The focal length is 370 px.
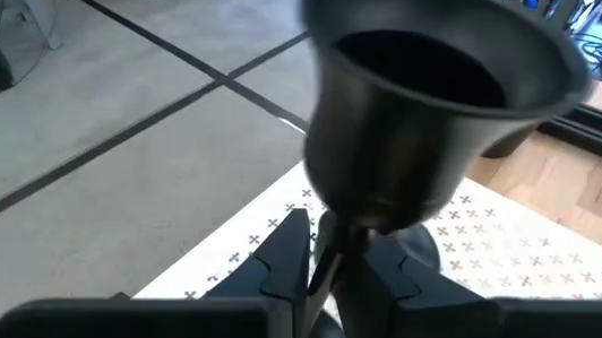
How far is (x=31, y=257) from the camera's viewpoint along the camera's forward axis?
1342mm

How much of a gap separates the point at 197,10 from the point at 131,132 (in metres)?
1.589

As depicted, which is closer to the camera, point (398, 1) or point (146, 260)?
point (398, 1)

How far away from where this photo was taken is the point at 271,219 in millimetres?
251

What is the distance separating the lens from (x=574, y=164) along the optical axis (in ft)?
1.639

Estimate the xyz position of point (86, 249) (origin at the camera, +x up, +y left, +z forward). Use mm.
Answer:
(-310, 826, 1374)

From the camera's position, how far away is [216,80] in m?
2.263

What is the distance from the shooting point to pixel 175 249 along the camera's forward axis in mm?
1383

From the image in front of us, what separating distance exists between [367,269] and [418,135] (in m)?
0.028

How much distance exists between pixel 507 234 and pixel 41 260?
5.226 feet

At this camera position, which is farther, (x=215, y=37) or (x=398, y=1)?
(x=215, y=37)

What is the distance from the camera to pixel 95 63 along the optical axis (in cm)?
235.8

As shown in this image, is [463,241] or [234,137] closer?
[463,241]

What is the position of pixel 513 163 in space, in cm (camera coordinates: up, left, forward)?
(0.8, -28.5, 50.1)

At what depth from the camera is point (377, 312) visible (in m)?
0.067

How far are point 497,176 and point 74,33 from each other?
3127 mm

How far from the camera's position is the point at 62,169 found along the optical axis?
1.669 metres

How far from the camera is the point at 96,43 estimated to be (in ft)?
8.416

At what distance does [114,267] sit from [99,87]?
1316mm

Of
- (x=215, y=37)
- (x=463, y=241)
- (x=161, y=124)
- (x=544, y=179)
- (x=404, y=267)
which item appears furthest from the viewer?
(x=215, y=37)

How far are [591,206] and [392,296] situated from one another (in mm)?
515

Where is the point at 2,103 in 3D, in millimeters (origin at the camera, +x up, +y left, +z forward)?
(381, 1732, 2034)

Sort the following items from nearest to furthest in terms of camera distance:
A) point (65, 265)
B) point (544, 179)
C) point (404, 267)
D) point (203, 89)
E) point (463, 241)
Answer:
point (404, 267) < point (463, 241) < point (544, 179) < point (65, 265) < point (203, 89)
